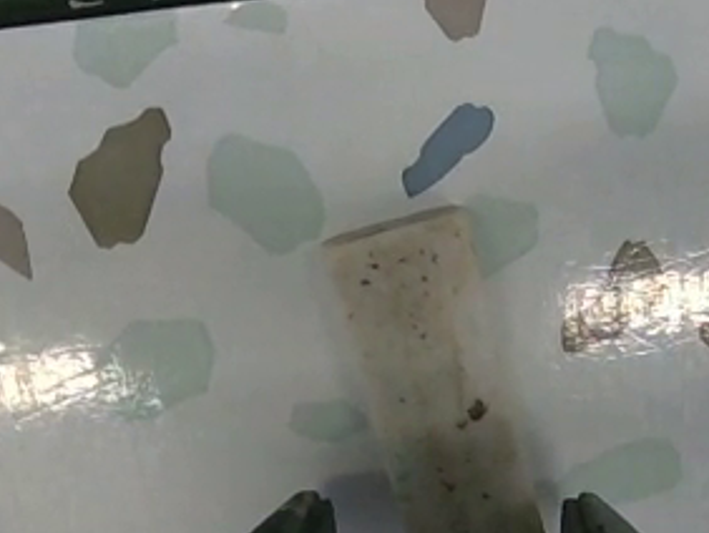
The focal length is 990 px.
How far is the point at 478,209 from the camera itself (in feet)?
0.478

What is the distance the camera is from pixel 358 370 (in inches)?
5.44

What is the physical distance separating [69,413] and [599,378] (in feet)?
0.265

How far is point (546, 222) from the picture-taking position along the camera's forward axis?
0.146m

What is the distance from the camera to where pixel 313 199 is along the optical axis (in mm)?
146

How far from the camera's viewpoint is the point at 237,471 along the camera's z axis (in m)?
0.153

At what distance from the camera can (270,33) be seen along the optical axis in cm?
14.2

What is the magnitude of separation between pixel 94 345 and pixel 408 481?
0.166 ft

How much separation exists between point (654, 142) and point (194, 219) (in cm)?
6.7

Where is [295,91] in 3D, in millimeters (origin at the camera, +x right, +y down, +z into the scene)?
(-8, -24, 144)

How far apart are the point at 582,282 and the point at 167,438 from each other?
0.067 m

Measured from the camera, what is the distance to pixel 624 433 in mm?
151

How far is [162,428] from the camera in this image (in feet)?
0.498

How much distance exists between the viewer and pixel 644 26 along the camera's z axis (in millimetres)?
141

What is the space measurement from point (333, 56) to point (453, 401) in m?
0.051

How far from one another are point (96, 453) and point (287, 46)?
67 mm

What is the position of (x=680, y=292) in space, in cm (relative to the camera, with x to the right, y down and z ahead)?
(4.9, 0.4, 14.7)

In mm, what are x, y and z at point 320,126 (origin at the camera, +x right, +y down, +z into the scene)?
(-4, -19, 144)
